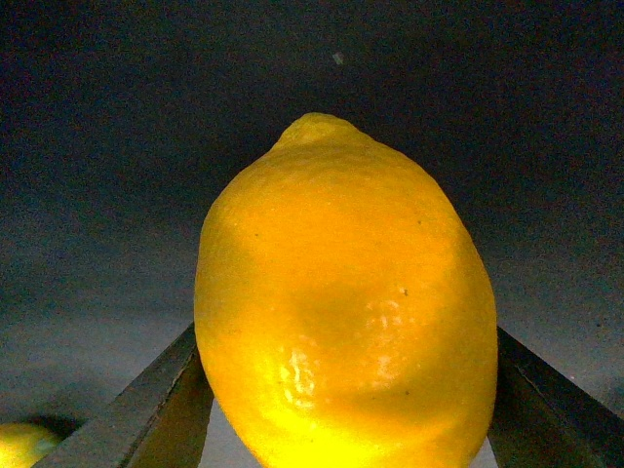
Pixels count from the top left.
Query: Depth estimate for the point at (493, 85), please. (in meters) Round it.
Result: 0.15 meters
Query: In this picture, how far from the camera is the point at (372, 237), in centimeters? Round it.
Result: 6 centimeters
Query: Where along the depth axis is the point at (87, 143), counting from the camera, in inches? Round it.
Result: 7 inches
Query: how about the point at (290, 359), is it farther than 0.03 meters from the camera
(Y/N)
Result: Y
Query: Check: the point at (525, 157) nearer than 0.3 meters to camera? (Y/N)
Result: Y
